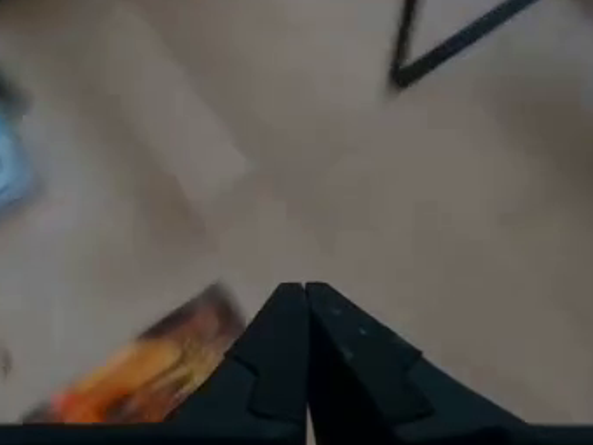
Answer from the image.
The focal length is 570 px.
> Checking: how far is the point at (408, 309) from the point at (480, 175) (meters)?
0.089 m
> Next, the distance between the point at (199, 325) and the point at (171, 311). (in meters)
0.018 m
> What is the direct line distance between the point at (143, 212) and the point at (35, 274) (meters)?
0.072 m
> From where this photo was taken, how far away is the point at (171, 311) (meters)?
0.306 m
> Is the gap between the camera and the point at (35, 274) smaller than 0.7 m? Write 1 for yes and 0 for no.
1
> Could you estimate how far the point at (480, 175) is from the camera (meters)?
0.329 m
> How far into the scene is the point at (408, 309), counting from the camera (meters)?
0.304 m
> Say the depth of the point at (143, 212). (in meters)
0.328 m
